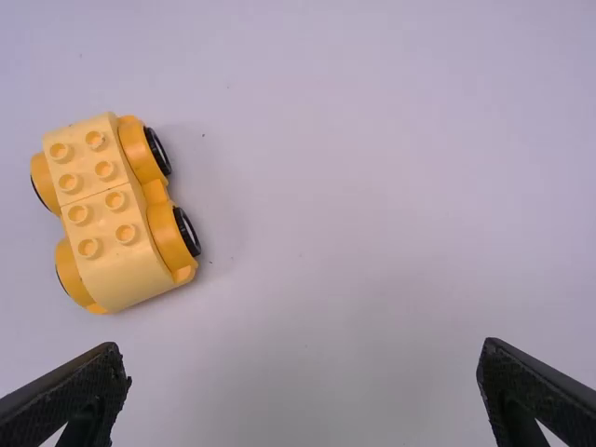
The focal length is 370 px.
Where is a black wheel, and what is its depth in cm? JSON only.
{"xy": [184, 227], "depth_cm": 16.8}
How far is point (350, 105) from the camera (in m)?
0.22
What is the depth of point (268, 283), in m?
0.19
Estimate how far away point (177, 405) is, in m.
0.17
